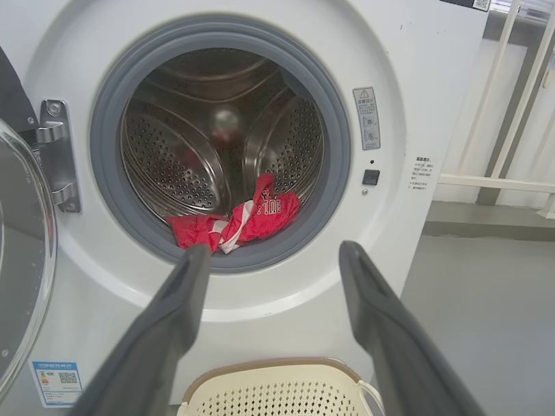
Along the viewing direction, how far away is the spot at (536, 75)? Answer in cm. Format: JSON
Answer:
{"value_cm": 136.6}
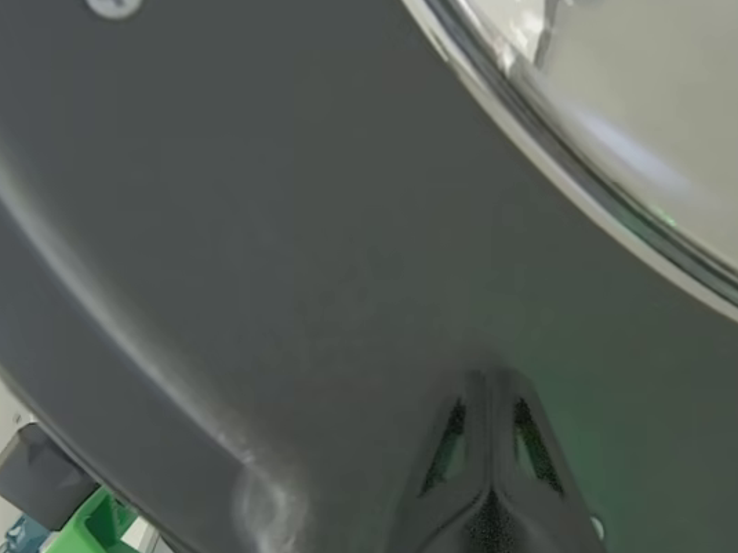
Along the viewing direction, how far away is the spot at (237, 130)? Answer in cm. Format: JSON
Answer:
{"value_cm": 10.2}
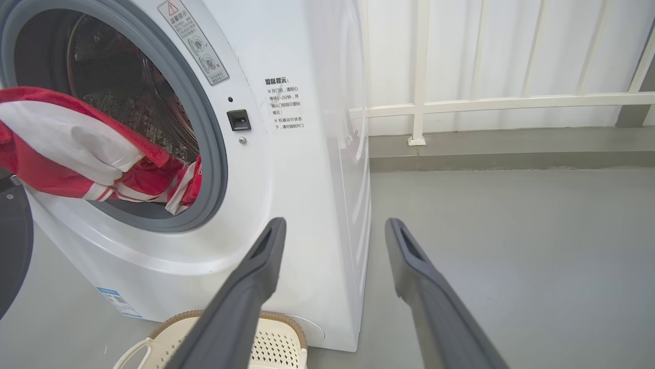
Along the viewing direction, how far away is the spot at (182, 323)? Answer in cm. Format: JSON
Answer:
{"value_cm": 46.6}
